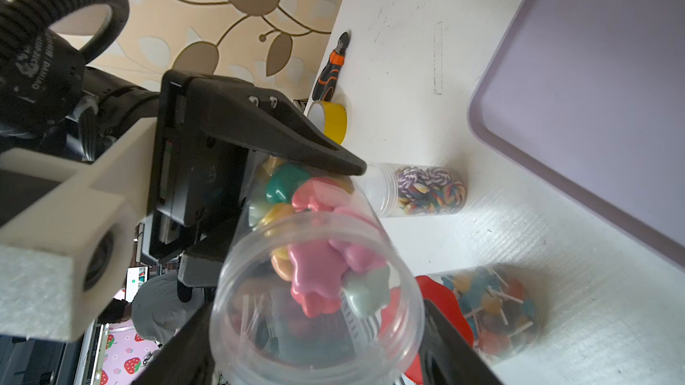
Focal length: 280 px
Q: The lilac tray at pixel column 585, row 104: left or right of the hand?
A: right
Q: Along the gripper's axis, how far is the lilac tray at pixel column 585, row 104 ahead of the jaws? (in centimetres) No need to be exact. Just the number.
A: 16
